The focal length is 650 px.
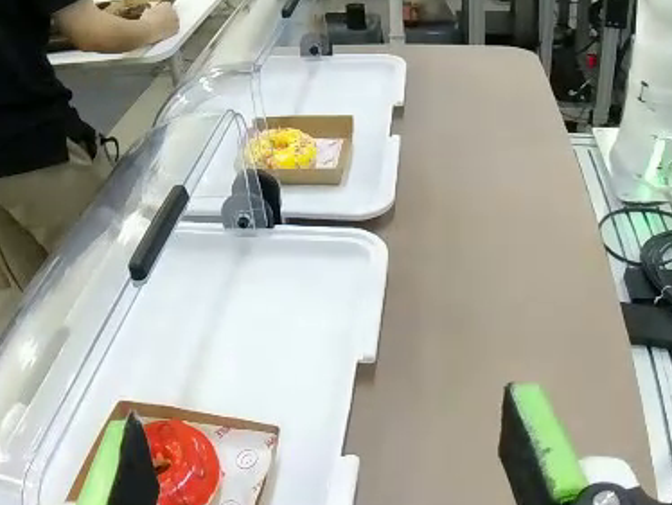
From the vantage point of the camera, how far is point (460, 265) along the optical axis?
2.247ft

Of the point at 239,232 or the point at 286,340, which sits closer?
the point at 286,340

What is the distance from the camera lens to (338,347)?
0.589 meters

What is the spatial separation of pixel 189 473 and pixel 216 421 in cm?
5.7

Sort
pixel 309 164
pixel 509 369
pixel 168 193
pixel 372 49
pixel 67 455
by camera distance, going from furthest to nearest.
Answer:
pixel 372 49 > pixel 309 164 > pixel 509 369 > pixel 67 455 > pixel 168 193

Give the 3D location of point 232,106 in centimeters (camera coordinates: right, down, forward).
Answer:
(-10.0, -14.3, 62.5)

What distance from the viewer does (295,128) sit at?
0.887 meters

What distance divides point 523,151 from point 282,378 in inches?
19.16

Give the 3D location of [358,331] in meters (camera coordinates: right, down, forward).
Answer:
(0.021, 0.071, 0.588)

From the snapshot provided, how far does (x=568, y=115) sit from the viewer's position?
2.606 m

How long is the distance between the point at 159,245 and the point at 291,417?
198 mm

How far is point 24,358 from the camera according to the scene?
361 mm

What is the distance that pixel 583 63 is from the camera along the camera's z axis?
8.952 feet

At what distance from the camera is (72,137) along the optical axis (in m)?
1.112

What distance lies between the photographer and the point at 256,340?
1.964ft

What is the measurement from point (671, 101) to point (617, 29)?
65.69 inches

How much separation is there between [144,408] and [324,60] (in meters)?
0.737

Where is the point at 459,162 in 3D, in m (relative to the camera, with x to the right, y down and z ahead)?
(0.162, -0.116, 0.837)

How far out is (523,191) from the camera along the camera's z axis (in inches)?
30.76

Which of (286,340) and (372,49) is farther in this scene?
(372,49)

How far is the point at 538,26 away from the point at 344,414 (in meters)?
2.464

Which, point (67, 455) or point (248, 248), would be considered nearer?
point (67, 455)

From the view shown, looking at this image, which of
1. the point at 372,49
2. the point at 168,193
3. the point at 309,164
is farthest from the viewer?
the point at 372,49
